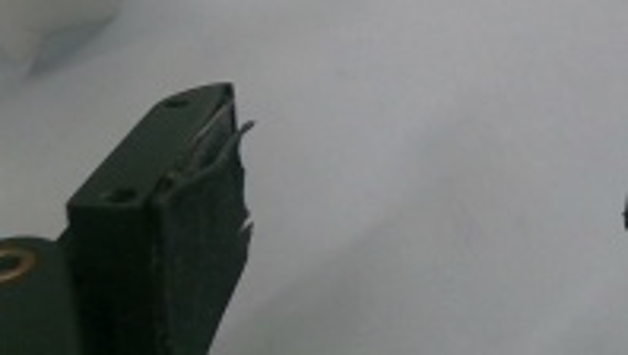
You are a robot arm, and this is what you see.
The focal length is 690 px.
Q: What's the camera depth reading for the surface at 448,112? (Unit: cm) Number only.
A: 17.0
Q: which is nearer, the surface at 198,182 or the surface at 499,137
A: surface at 198,182
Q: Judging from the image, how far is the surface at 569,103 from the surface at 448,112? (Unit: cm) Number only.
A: 3.4
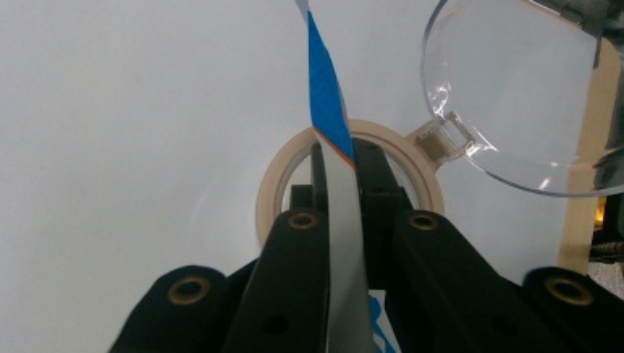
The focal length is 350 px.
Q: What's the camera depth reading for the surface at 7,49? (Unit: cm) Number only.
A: 22.4
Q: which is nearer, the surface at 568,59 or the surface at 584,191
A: surface at 584,191
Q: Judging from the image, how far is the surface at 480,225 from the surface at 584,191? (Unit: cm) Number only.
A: 15.1
